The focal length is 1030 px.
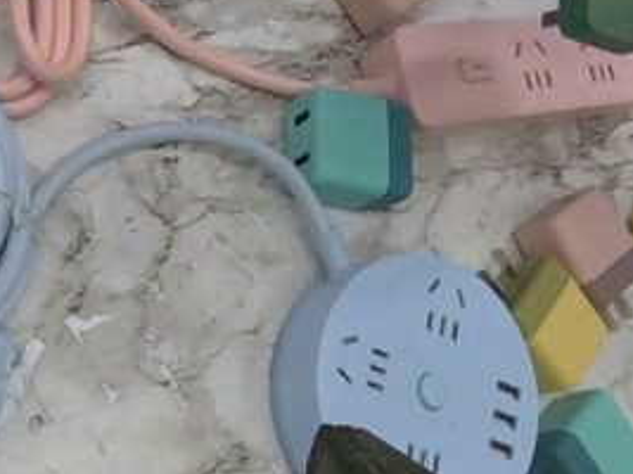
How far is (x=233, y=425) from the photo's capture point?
381mm

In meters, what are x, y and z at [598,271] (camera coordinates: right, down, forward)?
(0.117, 0.016, 0.477)

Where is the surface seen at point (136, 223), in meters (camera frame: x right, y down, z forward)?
(-0.067, -0.005, 0.377)

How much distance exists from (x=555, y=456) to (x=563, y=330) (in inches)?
2.06

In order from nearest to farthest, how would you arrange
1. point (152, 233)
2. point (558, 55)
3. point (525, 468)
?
point (152, 233)
point (525, 468)
point (558, 55)

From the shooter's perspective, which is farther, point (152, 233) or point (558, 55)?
point (558, 55)

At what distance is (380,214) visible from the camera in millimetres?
448

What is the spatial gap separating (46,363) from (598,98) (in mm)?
287

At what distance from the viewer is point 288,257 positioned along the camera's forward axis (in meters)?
0.415

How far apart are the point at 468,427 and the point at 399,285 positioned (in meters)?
0.061

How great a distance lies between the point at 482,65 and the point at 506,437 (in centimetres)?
15.6

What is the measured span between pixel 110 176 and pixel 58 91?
0.036m

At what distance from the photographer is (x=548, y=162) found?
1.700ft

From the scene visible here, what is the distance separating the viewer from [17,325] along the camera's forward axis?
0.339 m

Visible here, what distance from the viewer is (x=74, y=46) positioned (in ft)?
1.203

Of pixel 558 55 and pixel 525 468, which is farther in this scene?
pixel 558 55

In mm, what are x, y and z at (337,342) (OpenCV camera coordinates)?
(6, 39, 382)

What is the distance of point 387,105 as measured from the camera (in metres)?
0.427

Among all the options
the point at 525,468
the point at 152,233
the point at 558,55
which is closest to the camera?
the point at 152,233

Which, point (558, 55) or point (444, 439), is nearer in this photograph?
point (444, 439)

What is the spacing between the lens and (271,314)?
0.403 metres

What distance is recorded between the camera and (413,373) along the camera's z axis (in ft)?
1.311

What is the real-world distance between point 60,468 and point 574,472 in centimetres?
21.7
